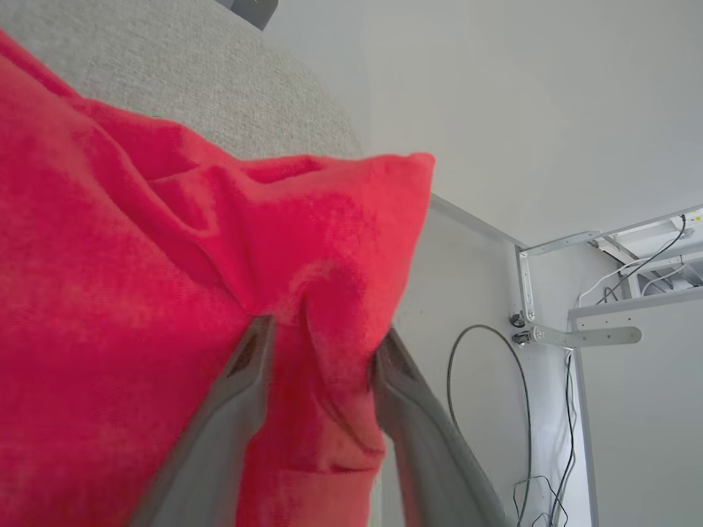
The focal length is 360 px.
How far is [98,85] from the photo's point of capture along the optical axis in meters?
0.15

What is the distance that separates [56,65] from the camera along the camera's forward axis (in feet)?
0.47

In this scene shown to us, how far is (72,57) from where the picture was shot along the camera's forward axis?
0.489 ft

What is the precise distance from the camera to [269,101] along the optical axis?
0.23 m

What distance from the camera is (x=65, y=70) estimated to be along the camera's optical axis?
14.5 cm

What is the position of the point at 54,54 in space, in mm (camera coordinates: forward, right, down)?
(144, -132, -94)

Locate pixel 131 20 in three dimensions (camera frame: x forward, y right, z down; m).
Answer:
(0.177, -0.117, -0.130)

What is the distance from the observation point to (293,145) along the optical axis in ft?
0.79

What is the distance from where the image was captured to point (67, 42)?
0.15 m

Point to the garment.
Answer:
(68, 256)

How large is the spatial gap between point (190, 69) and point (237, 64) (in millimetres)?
38

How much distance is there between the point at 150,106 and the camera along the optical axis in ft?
0.56
